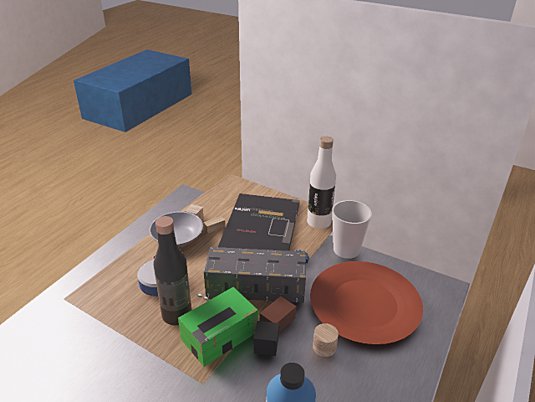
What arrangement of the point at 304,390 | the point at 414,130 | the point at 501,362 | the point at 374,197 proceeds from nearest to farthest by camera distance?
1. the point at 304,390
2. the point at 501,362
3. the point at 414,130
4. the point at 374,197

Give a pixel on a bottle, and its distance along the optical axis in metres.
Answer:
(170, 274), 0.878 metres

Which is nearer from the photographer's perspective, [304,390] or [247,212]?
[304,390]

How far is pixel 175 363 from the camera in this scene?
2.903 feet

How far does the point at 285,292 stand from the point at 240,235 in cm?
22.5

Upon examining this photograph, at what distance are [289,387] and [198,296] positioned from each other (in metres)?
0.452

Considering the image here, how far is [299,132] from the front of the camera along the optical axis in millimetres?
1484

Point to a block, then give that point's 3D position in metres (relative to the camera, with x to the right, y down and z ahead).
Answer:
(214, 224), at (-0.128, 0.057, 1.185)

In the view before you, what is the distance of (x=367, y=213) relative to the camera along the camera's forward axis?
1097 millimetres

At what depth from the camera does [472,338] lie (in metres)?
2.017

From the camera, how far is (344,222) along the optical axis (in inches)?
41.38

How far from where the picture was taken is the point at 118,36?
5.265 m

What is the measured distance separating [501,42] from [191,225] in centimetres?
82.3

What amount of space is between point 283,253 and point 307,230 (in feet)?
0.624

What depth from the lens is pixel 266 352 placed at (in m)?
0.898

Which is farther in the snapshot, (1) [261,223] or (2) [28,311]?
(1) [261,223]

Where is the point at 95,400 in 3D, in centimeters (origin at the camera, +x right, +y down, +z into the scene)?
(-28.8, 33.4, 82.3)

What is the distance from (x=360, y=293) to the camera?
3.366 ft

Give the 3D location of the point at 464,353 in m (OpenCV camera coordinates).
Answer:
(0.785, 0.605, 1.959)
